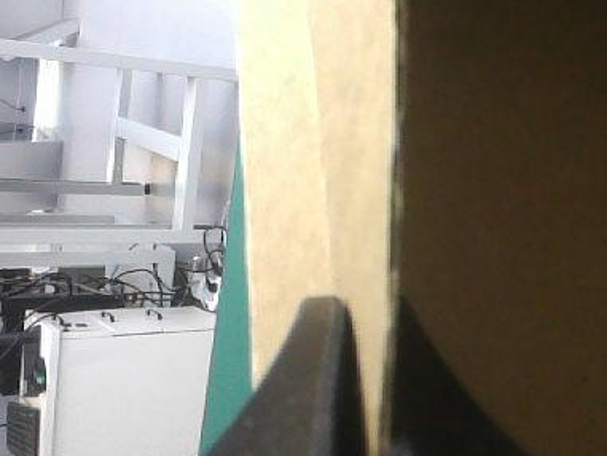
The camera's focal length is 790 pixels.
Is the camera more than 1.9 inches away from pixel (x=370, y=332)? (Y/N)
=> Y
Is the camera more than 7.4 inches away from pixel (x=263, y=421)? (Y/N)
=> N
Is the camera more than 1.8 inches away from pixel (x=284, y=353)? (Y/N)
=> Y
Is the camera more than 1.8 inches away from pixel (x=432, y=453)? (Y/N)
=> Y
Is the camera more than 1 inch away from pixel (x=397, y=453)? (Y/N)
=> Y
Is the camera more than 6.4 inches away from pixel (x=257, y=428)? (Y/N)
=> N
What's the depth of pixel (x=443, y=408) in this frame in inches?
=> 3.4 inches
